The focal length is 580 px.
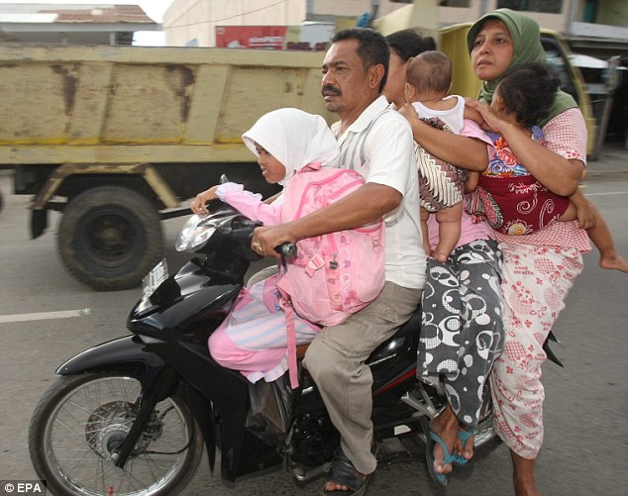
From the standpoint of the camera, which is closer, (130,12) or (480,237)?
(480,237)

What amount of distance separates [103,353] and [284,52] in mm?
3536

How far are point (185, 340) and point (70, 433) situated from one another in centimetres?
68

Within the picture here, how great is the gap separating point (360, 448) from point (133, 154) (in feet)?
11.4

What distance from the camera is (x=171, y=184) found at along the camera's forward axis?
16.8 ft

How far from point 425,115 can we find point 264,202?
0.70m

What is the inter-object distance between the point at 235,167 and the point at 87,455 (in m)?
3.28

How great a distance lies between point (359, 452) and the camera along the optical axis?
2117 millimetres

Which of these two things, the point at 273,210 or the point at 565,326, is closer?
the point at 273,210

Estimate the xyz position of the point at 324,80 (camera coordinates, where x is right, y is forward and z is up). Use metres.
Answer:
(0.04, 2.07, 0.60)

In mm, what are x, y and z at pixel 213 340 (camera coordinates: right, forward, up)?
(-357, 2062, -327)

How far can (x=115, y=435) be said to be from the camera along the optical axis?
2.21 meters

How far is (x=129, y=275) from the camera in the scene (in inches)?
192

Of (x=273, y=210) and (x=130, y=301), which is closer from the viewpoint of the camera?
(x=273, y=210)

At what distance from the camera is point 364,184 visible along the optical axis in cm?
190

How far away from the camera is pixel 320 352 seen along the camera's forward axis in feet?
6.53

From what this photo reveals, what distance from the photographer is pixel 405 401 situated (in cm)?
224

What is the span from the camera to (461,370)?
6.94 ft

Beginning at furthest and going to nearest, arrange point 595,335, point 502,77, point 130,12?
point 130,12 > point 595,335 > point 502,77

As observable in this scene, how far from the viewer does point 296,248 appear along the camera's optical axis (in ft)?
6.06

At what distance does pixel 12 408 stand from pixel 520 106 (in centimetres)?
283

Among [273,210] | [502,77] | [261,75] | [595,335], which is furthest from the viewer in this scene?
[261,75]

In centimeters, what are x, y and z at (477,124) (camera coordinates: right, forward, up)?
(62, 218, 47)
